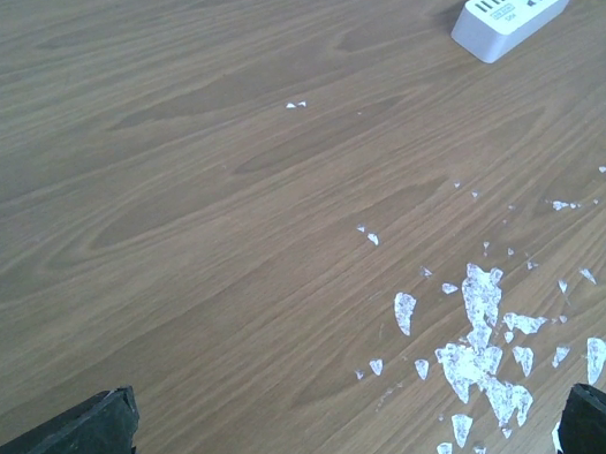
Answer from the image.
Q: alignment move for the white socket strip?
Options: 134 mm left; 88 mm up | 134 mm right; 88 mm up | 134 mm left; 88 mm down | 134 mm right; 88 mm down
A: 134 mm right; 88 mm up
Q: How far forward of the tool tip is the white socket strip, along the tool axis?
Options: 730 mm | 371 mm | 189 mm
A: 371 mm
